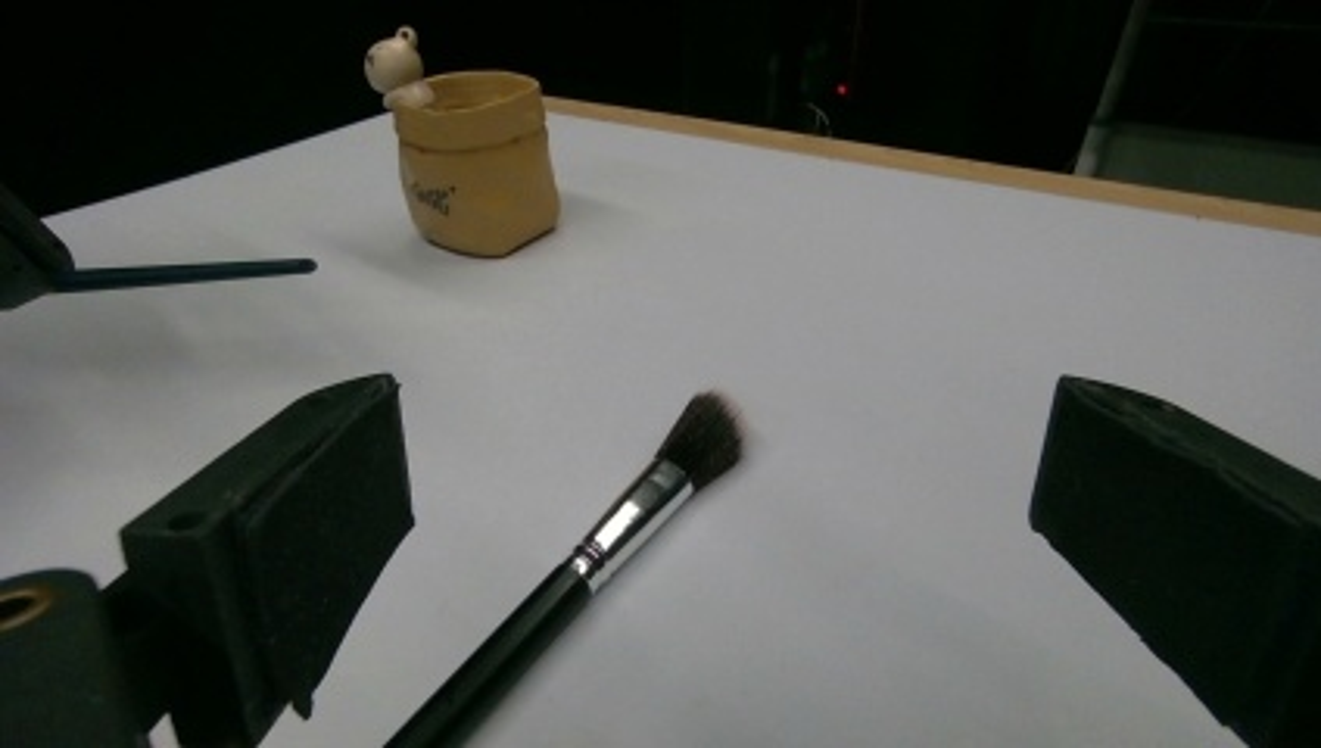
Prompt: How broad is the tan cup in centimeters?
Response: 7.7

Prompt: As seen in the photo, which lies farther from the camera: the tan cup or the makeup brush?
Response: tan cup

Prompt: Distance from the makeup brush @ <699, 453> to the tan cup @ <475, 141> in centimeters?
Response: 20.1

